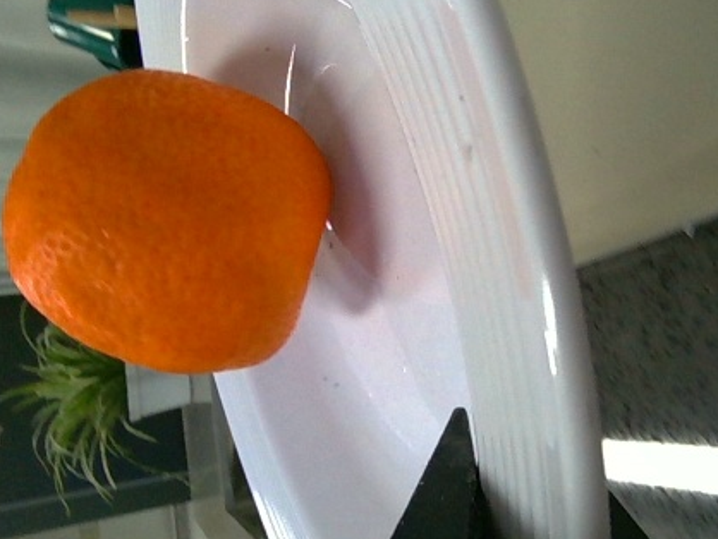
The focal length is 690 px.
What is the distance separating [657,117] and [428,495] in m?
0.141

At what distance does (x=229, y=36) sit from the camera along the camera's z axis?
182 millimetres

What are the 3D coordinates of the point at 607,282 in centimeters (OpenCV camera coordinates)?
(7.8, 0.4, 21.0)

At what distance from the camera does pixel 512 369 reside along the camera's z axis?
2.63 inches

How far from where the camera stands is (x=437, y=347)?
0.494 feet

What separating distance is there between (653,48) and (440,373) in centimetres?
10.7

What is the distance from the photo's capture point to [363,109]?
0.157 metres

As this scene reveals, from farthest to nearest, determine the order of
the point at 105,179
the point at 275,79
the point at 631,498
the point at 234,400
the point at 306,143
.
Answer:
the point at 234,400 → the point at 631,498 → the point at 275,79 → the point at 306,143 → the point at 105,179

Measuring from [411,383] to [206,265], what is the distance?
0.189 ft

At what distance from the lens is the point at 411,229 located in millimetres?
153

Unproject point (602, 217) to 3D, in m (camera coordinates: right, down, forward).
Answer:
(0.076, -0.016, 0.207)

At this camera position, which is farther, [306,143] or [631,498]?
[631,498]

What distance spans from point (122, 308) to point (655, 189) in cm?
13.9

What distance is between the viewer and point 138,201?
137 millimetres

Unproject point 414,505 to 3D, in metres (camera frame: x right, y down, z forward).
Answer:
(0.007, 0.027, 0.079)

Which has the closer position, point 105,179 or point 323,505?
point 105,179

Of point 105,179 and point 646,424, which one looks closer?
point 105,179

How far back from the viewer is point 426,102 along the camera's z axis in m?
0.069

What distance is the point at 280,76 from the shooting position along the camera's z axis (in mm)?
180

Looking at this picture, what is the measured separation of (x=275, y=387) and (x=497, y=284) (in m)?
0.162

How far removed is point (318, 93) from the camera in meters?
0.170

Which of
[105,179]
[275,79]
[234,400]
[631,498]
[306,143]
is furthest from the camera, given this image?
[234,400]

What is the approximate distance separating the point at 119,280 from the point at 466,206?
0.091 meters
